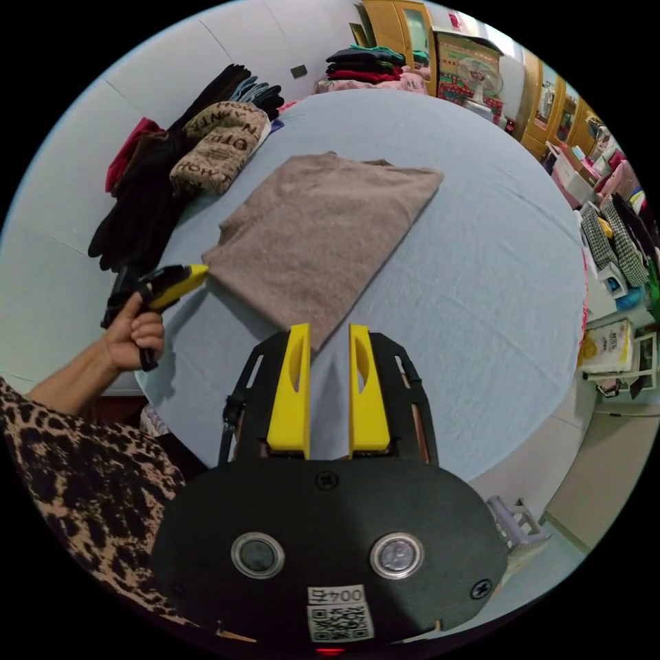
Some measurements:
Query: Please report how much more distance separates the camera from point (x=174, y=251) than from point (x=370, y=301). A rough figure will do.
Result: 5 inches.
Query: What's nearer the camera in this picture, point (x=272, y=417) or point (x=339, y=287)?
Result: Point (x=272, y=417).
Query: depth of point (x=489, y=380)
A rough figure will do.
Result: 6 inches.
